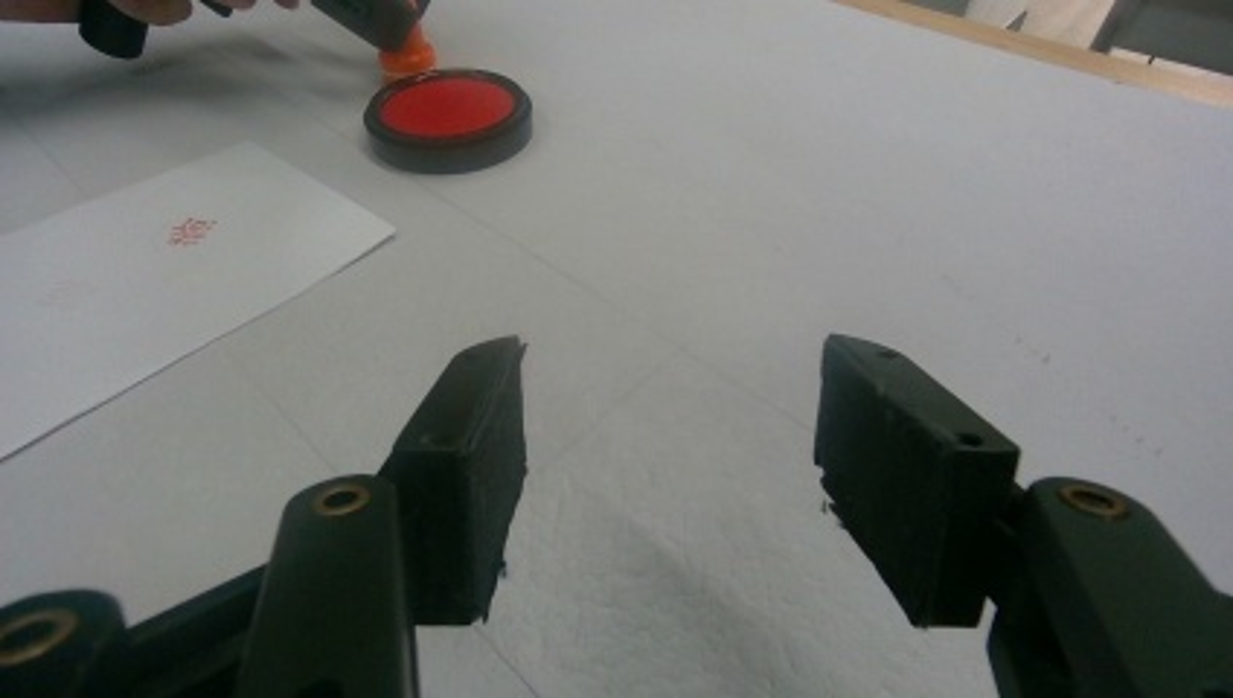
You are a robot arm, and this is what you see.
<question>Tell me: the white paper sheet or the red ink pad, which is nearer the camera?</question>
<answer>The white paper sheet</answer>
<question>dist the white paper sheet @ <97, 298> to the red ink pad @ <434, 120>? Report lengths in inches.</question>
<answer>5.2 inches</answer>
